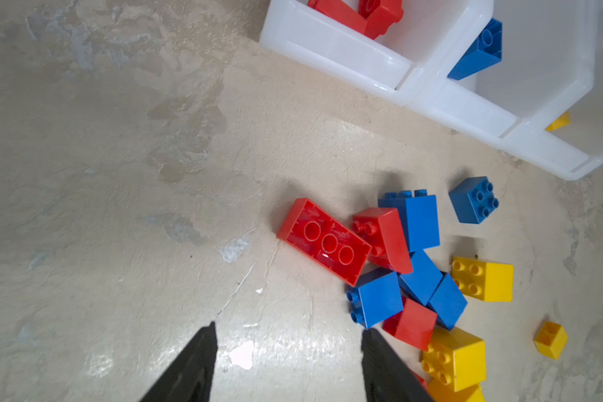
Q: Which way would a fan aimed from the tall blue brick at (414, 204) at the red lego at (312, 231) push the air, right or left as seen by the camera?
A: Left
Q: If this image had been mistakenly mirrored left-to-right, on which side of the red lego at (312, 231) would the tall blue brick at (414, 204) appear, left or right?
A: Left
